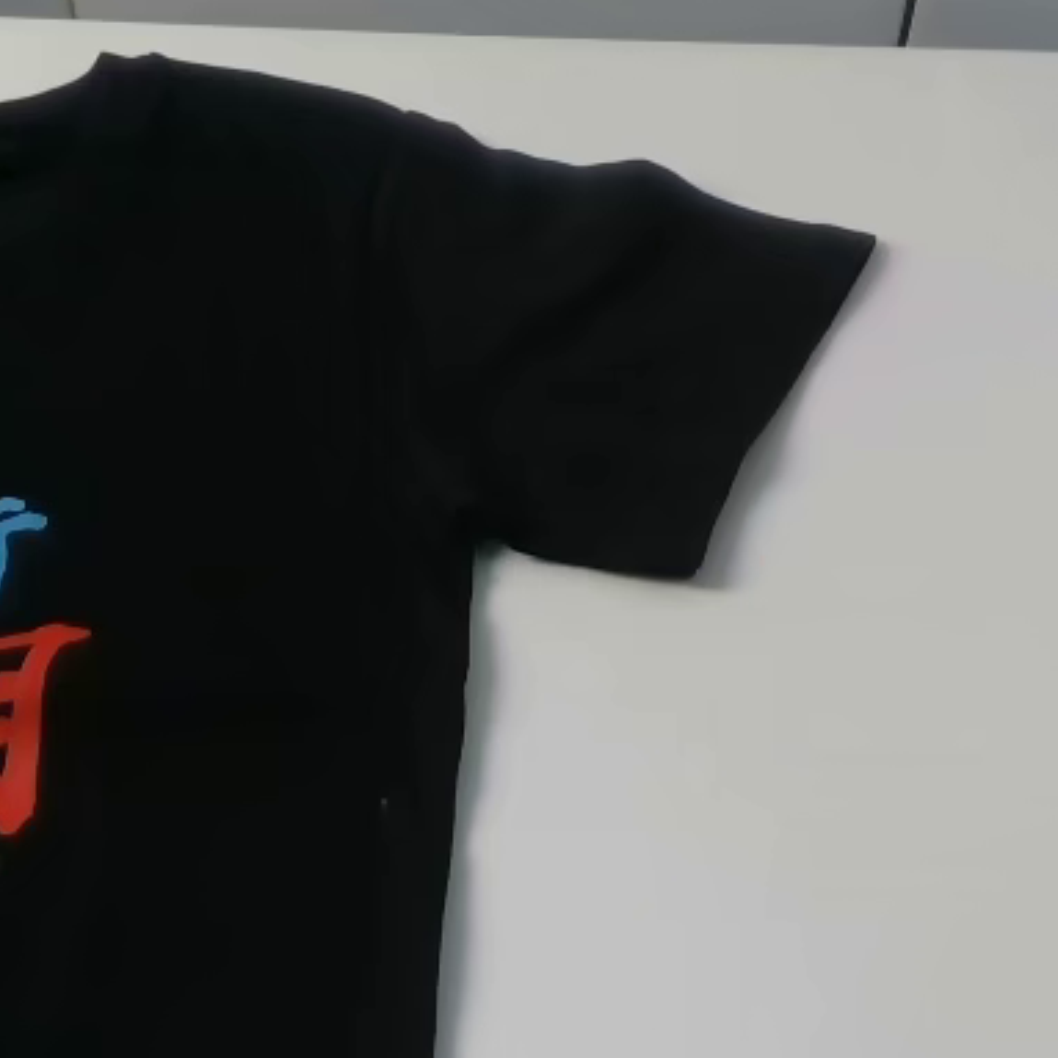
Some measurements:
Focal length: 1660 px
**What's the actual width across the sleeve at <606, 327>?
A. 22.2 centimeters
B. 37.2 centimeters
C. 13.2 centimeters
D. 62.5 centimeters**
C.

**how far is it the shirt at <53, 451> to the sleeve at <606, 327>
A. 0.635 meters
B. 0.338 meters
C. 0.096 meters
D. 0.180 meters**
D.

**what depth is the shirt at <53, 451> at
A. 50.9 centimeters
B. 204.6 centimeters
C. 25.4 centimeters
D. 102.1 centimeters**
A.

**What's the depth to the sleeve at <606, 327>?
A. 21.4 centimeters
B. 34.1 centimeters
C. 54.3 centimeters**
C.

